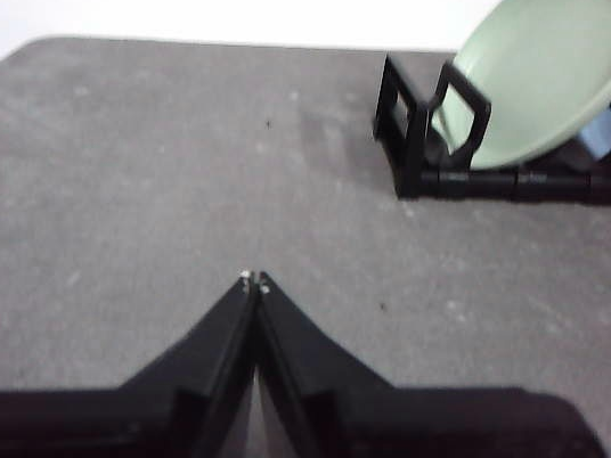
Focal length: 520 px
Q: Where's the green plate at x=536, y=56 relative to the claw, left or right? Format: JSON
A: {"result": "right"}
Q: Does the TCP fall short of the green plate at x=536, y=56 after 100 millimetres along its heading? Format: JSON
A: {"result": true}
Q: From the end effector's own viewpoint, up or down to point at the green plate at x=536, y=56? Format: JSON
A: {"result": "up"}
